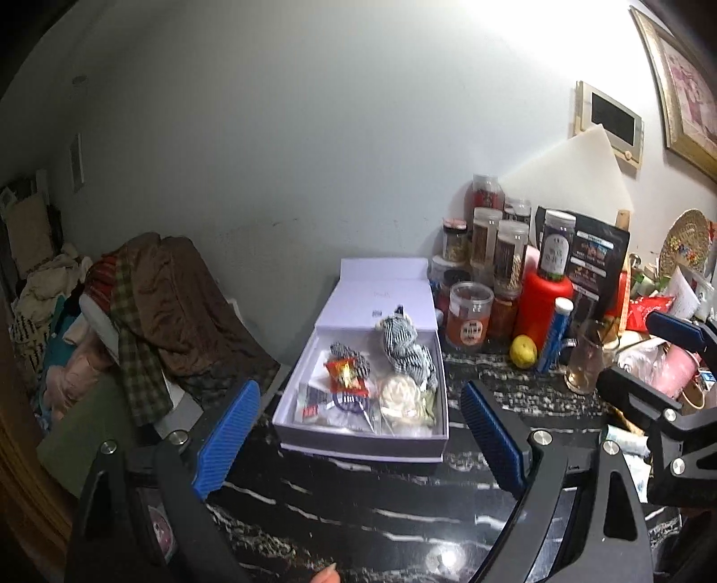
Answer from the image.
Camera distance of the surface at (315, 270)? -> 786 mm
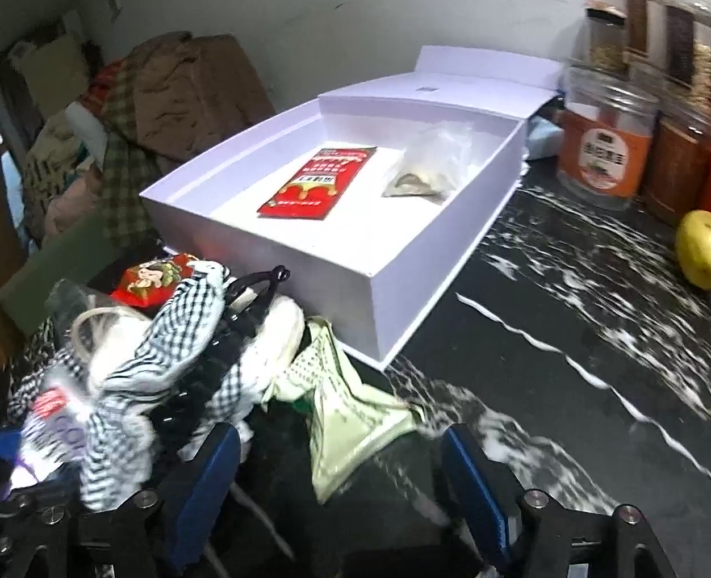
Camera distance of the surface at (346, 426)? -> 130 mm
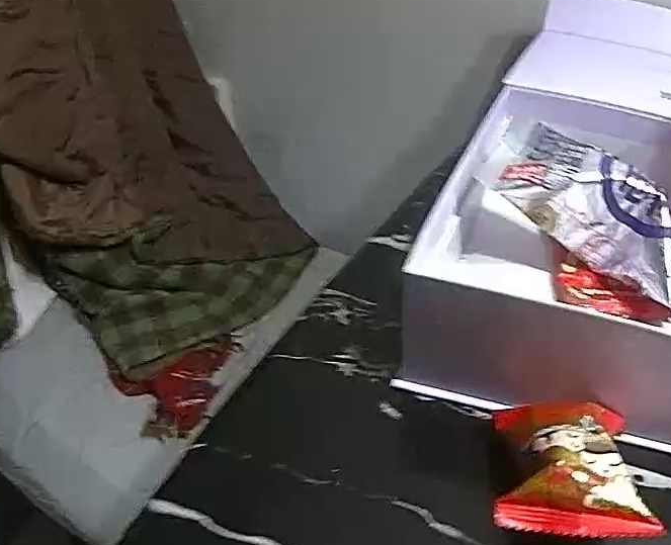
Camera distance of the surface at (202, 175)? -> 816 mm
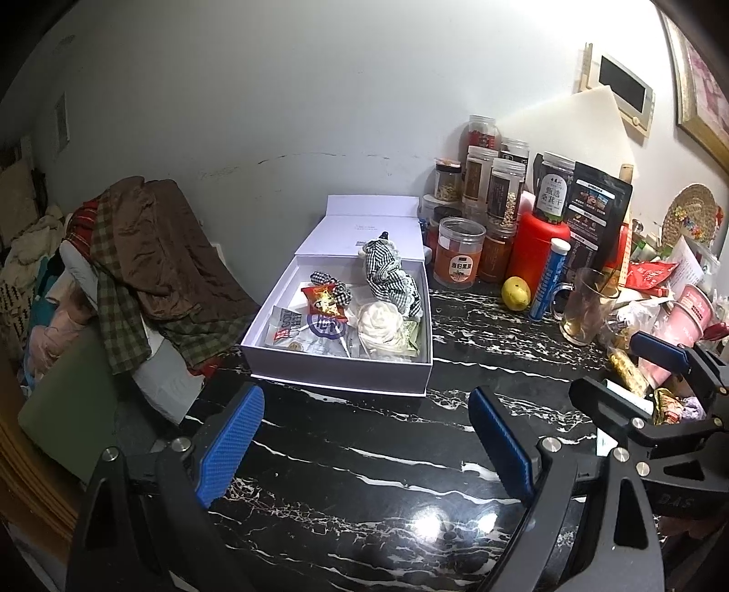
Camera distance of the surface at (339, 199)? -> 647 mm
